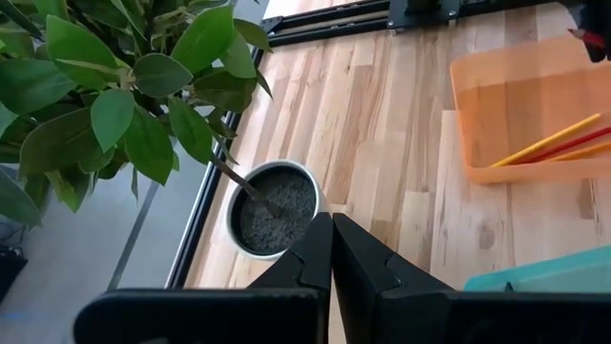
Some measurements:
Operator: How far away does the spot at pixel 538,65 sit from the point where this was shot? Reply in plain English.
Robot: 449 millimetres from the camera.
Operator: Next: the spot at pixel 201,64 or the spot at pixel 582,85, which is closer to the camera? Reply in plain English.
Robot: The spot at pixel 201,64 is in front.
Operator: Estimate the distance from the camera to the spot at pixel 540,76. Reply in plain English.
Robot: Maybe 457 millimetres.
